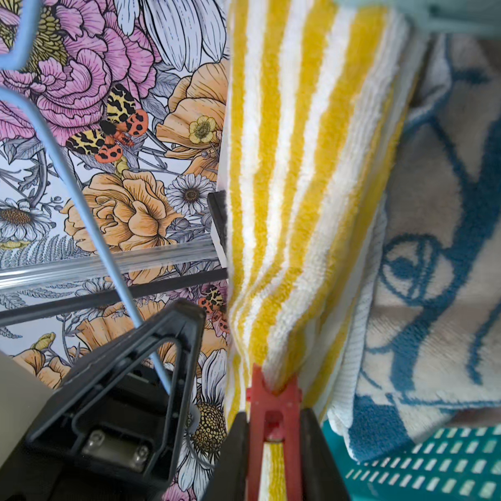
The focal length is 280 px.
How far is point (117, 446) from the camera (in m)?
0.126
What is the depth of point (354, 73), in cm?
7.9
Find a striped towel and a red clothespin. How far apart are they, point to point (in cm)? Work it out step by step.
Striped towel: at (317, 98), depth ≈ 8.9 cm
Red clothespin: at (273, 409), depth ≈ 8.6 cm
Difference across the image ≈ 9.2 cm
Depth difference = 8.9 - 8.6 = 0.3 cm
Distance = sqrt(difference across the image^2 + depth difference^2) = sqrt(9.2^2 + 0.3^2) = 9.2 cm
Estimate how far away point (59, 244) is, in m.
0.674
